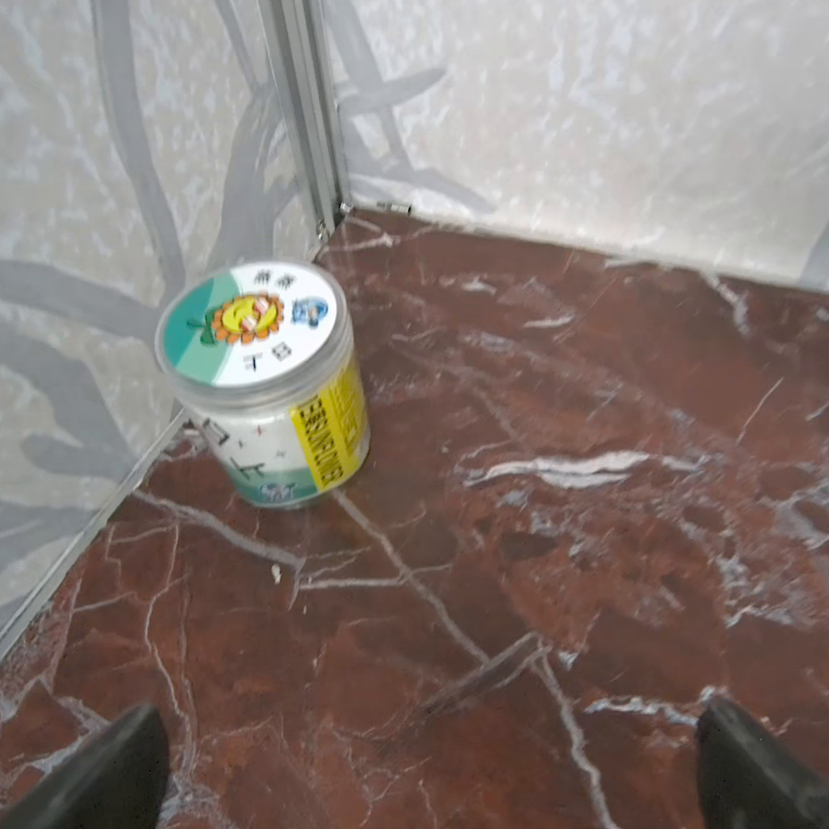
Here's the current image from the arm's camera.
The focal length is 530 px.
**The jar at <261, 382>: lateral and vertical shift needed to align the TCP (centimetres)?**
left: 6.7 / up: 0.7

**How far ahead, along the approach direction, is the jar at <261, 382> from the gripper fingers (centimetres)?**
13.6

